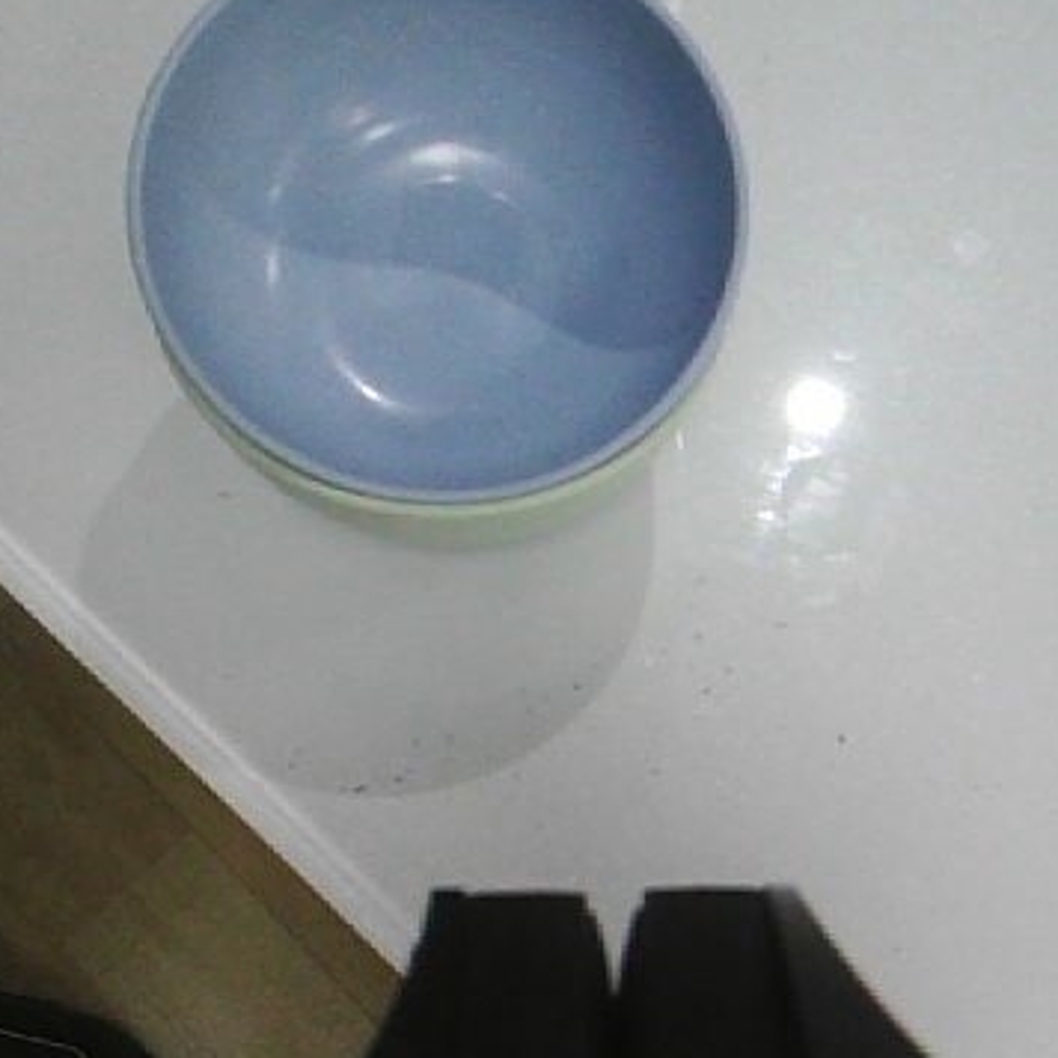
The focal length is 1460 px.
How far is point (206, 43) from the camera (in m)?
0.322
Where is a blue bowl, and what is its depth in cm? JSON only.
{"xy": [435, 185], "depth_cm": 37.7}
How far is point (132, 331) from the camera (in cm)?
39.0
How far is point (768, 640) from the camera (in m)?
0.364
